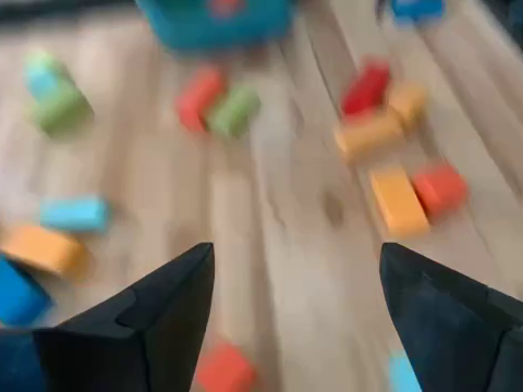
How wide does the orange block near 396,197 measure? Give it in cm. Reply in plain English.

The breadth of the orange block near 396,197 is about 3.1 centimeters.

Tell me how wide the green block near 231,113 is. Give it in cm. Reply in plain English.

The breadth of the green block near 231,113 is about 3.6 centimeters.

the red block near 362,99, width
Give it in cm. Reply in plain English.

In reality, the red block near 362,99 is 3.3 centimeters wide.

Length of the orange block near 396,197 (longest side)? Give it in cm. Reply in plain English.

A ruler laid along the orange block near 396,197 would read about 6.0 centimeters.

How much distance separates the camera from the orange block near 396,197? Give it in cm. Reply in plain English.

The orange block near 396,197 sits 29.9 centimeters from the camera.

